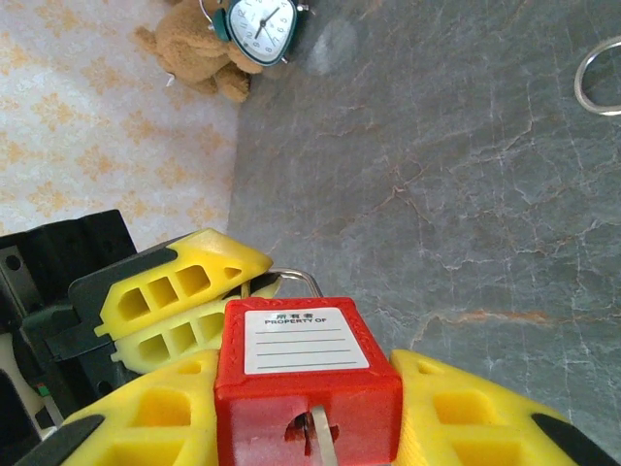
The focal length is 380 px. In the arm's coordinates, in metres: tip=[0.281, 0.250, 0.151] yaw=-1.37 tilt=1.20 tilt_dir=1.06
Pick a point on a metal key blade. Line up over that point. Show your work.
Metal key blade: at (322, 442)
Spot straight below the gripper: (608, 345)
Offset right in the image ≈ 0.023 m (measured parallel to the ground, though from here the point appears left of the landing spot)
Offset up in the image ≈ -0.007 m
Image right, in the arm's axes = (cos(yaw), sin(yaw)) = (cos(-1.37), sin(-1.37)) = (0.199, -0.980)
Image up, in the arm's axes = (-sin(yaw), cos(yaw)) = (0.980, 0.199)
Move = offset right × image right + offset up × image up = 0.023 × (0.199, -0.980) + (-0.007) × (0.980, 0.199) = (-0.002, -0.024) m
Target = tip + move = (0.281, 0.250) + (-0.002, -0.024) = (0.279, 0.226) m
Length of the move = √((-0.002)² + (-0.024)²) = 0.024 m
Lined up already (within 0.02 m)? 0.024 ≥ 0.02, so no
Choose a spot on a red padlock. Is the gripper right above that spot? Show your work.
Red padlock: at (306, 364)
Spot straight below the gripper: (608, 345)
Offset right in the image ≈ 0.013 m (measured parallel to the ground, though from here the point appears left of the landing spot)
Offset up in the image ≈ 0.004 m
Image right, in the arm's axes = (cos(yaw), sin(yaw)) = (cos(-1.37), sin(-1.37)) = (0.199, -0.980)
Image up, in the arm's axes = (-sin(yaw), cos(yaw)) = (0.980, 0.199)
Move = offset right × image right + offset up × image up = 0.013 × (0.199, -0.980) + 0.004 × (0.980, 0.199) = (0.007, -0.012) m
Target = tip + move = (0.281, 0.250) + (0.007, -0.012) = (0.288, 0.238) m
Length of the move = √(0.007² + (-0.012)²) = 0.014 m
Lined up (within 0.02 m)? 0.014 < 0.02, so yes
